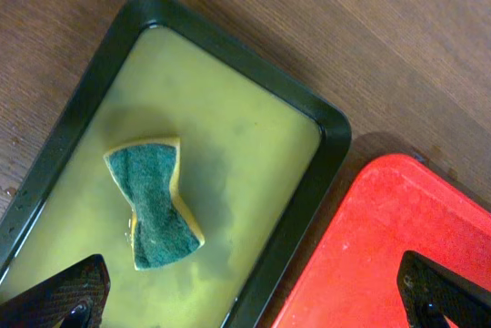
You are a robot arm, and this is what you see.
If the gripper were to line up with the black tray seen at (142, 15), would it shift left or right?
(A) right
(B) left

B

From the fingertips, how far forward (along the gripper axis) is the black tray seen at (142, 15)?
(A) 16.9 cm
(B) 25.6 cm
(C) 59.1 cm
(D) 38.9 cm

A

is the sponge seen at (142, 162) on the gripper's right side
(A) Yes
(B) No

B

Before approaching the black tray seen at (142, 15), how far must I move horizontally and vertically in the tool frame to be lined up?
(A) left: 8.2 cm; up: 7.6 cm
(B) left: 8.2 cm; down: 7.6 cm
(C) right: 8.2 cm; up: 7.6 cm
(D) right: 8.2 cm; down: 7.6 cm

A

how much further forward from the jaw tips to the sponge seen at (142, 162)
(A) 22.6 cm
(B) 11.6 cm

B

